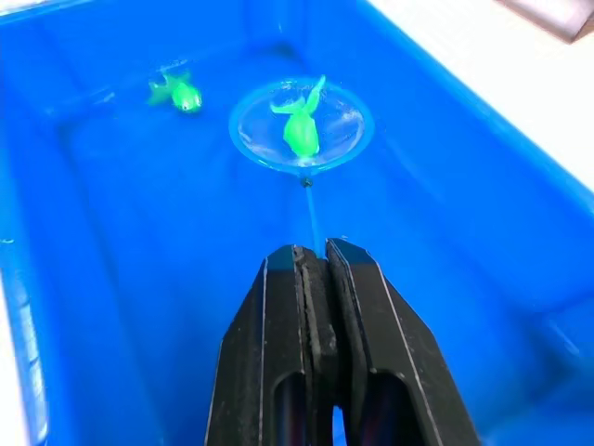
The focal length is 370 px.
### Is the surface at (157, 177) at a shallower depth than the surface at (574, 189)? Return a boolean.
False

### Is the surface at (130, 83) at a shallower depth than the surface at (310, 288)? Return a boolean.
False

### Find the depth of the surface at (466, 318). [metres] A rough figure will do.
0.17m.

